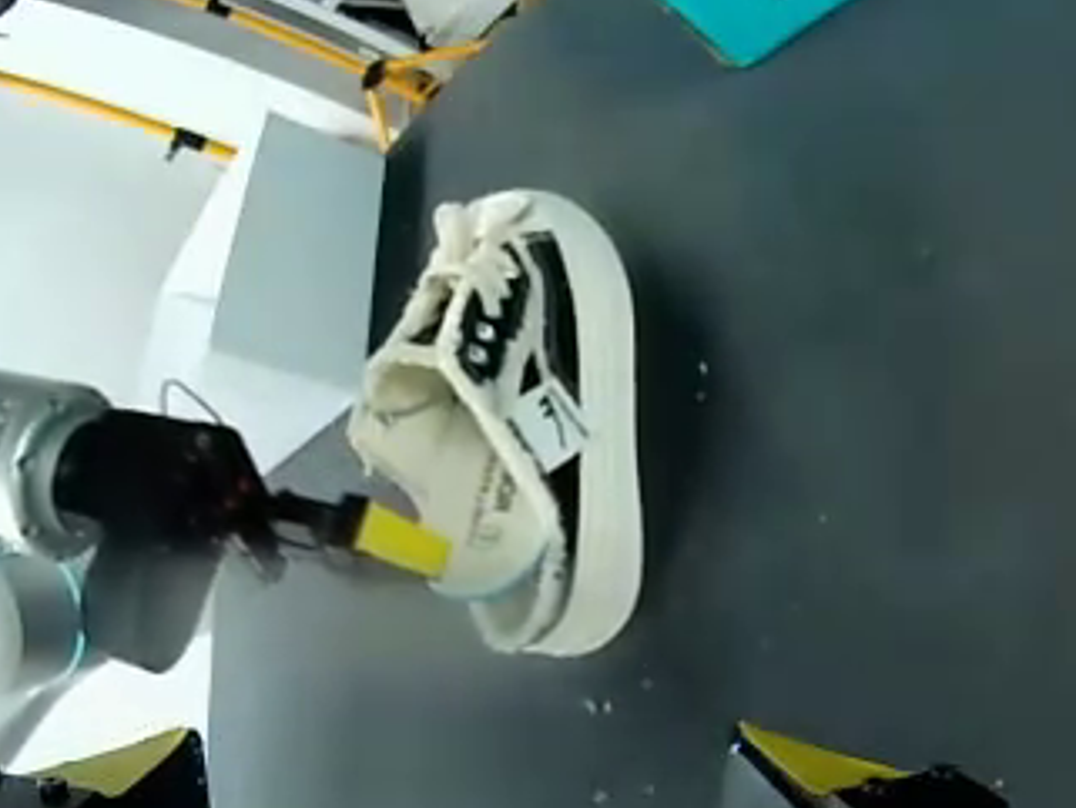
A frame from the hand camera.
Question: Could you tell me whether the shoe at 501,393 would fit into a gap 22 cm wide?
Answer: Yes.

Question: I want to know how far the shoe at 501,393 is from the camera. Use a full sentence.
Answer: The depth of the shoe at 501,393 is 11.9 in.

